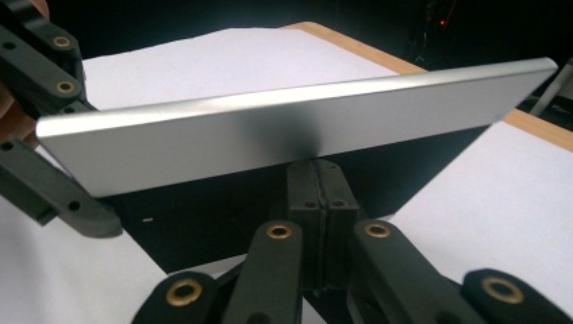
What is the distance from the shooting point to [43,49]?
112mm

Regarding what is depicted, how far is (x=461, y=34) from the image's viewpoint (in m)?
1.50

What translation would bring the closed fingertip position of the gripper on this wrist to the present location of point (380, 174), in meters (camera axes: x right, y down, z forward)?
(0.036, 0.000, 0.028)

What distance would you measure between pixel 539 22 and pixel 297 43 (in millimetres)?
1374

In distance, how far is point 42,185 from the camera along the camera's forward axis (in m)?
0.10

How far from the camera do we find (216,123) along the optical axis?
0.237ft

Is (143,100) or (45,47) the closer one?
(45,47)

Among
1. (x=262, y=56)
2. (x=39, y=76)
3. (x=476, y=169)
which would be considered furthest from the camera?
(x=262, y=56)

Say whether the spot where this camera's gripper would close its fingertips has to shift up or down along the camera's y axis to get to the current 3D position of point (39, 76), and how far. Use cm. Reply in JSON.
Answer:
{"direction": "up", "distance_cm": 3.6}

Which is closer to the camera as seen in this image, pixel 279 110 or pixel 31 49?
pixel 279 110

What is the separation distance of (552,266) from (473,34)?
1.60m

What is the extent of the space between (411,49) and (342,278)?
175.3 cm

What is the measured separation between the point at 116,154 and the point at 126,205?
0.102ft

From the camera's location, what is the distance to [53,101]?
104mm

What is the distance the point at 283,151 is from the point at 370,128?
0.093ft

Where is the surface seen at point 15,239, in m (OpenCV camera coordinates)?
(-0.190, 0.055, 0.206)

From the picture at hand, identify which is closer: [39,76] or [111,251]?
[39,76]

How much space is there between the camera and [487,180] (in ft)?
0.92

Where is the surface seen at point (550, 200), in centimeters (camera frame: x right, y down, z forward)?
(24.1, 3.5, 26.6)

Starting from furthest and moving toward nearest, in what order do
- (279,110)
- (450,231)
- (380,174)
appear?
(450,231)
(380,174)
(279,110)

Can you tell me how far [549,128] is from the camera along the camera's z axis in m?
0.37

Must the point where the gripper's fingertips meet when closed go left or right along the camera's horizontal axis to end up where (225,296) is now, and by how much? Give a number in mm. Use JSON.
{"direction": "left", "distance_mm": 21}

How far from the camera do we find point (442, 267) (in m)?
0.21

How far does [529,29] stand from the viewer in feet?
4.22

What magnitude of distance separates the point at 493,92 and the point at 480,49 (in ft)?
5.64

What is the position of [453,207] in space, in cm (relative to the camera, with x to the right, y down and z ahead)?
(14.5, 4.0, 25.3)

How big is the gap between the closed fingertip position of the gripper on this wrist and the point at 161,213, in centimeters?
6.3
